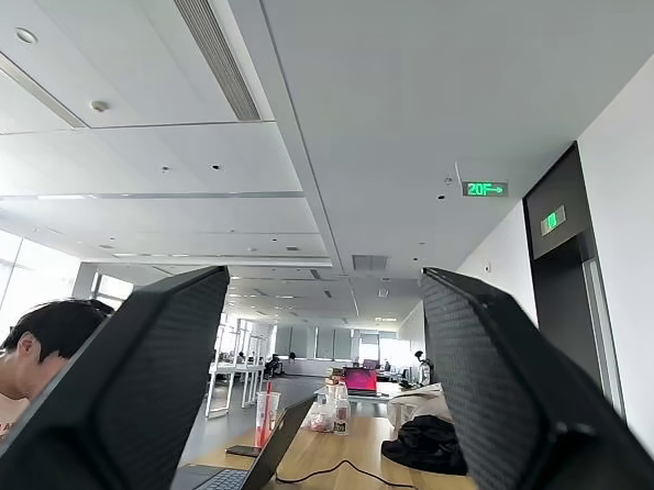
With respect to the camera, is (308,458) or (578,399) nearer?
(578,399)

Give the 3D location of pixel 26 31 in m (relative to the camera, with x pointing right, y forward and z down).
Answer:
(-1.558, 1.760, -1.110)

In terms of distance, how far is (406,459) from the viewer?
95.2 cm

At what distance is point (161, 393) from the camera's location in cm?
6.4

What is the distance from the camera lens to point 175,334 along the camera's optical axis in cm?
7.0

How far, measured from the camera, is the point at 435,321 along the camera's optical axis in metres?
0.088

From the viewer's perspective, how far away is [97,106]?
2224 mm

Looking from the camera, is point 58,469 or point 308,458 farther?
point 308,458

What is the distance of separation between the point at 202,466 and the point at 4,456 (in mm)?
1008

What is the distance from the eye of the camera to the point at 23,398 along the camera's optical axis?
2.375 feet

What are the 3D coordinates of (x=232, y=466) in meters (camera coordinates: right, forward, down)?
(-0.248, 0.853, 0.581)

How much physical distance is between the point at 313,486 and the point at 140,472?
2.942ft

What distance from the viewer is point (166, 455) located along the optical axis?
64mm

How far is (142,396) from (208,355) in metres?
0.025

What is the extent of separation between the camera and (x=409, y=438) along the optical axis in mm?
1082

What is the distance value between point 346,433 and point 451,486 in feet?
1.750

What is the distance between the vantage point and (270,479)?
0.796 metres

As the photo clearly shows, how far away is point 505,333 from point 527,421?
0.050 ft

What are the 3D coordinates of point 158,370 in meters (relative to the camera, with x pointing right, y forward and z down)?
(-0.032, 0.064, 0.024)
